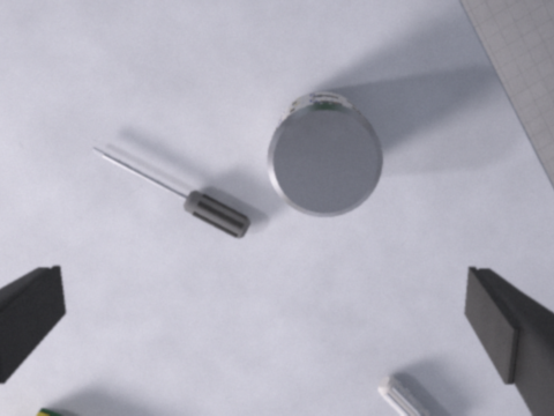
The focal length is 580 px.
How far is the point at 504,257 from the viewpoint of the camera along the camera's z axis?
19.18 inches

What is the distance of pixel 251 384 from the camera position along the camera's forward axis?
53.2 centimetres

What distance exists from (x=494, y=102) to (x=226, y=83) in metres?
0.215

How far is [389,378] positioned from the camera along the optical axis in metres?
0.511

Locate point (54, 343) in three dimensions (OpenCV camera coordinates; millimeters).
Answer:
(-199, 122, 531)

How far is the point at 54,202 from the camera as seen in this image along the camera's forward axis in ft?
1.627

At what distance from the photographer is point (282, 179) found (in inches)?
14.46

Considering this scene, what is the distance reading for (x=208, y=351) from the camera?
0.525 metres

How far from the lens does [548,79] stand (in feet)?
3.471

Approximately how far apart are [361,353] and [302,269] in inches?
3.78

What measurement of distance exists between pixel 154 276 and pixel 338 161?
22.5cm

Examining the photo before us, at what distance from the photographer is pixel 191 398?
53.9cm

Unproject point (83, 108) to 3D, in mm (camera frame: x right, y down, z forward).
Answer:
(-155, -80, 473)

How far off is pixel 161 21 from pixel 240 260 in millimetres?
204
